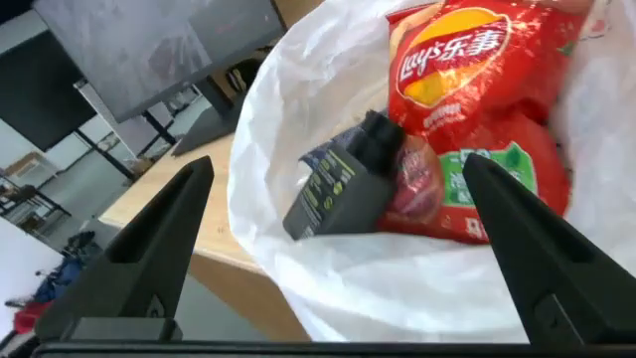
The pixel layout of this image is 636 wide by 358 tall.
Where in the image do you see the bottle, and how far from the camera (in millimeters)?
(343,184), 211 millimeters

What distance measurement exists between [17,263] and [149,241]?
3103 mm

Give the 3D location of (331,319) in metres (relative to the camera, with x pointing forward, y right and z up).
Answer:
(0.166, 0.007, -0.071)

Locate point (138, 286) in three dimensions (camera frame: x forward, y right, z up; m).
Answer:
(0.071, -0.039, -0.023)

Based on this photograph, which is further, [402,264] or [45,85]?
[45,85]

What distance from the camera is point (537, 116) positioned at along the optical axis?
0.20 m

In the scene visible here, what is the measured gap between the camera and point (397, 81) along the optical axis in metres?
0.25

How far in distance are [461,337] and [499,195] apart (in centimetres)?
8.1

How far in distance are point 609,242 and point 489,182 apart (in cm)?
10.3

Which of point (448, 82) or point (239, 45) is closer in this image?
point (448, 82)

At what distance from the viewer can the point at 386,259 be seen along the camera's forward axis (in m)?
0.19

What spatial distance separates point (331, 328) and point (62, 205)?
15.088ft

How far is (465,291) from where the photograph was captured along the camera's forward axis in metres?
0.16

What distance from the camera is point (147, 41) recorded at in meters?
0.63

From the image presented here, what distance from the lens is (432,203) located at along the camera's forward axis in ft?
0.68

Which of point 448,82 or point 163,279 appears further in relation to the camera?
point 448,82

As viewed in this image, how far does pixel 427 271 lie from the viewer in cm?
17.9

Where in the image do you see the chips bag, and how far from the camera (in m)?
[477,109], 0.194 m

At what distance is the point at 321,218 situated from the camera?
0.22m
